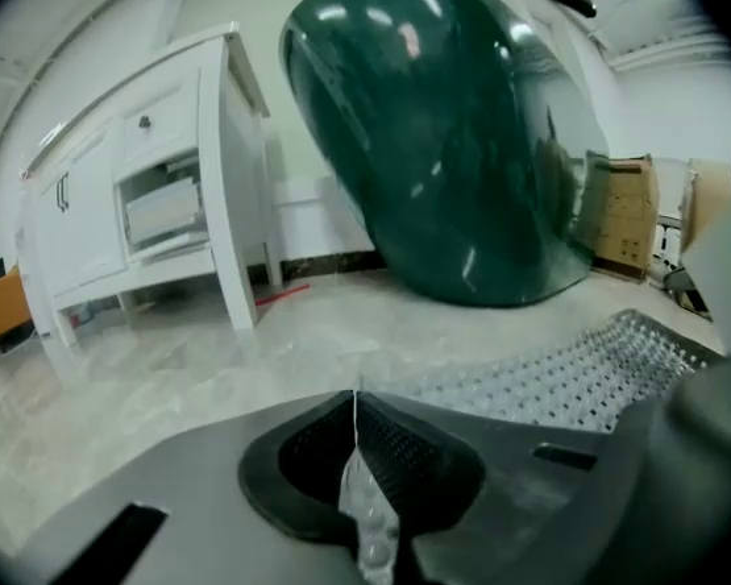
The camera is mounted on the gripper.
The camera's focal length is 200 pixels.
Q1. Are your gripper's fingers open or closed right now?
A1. Closed, tips together

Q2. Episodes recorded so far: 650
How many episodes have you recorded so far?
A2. I have recorded 650 episodes so far.

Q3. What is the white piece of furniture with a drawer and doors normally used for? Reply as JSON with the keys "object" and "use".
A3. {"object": "white cabinet", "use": "storing household items"}

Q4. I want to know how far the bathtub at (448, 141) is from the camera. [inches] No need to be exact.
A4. about 11 in

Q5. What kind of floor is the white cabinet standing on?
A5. The white cabinet stands on a pale, shiny floor with a marble-like pattern.

